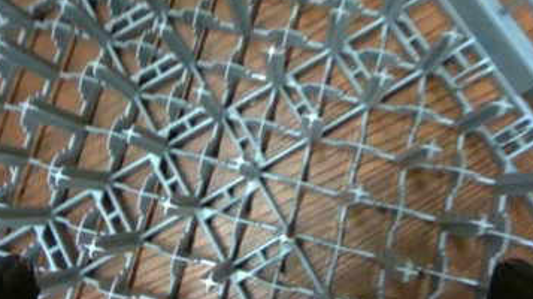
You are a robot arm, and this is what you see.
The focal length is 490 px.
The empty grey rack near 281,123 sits 29.4 cm from the gripper's fingertips.
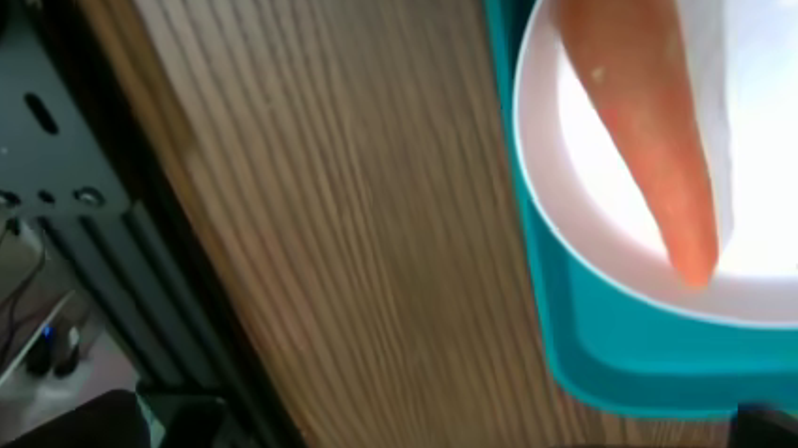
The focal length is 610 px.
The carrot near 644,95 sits 10.7 cm from the gripper's fingertips.
